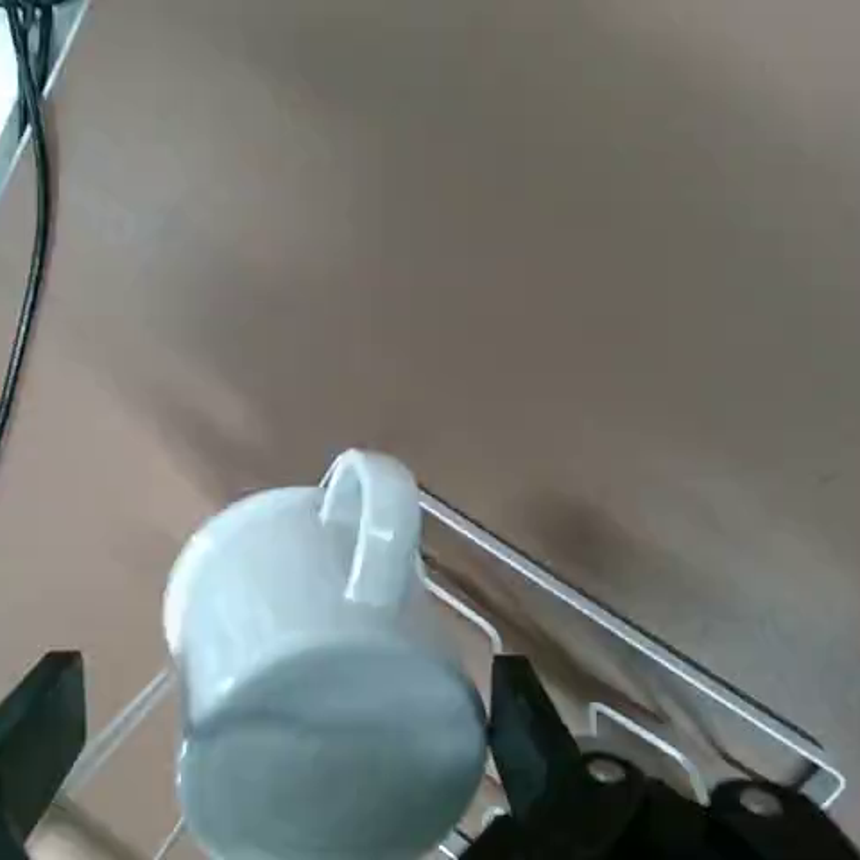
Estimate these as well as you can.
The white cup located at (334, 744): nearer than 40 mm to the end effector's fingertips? yes
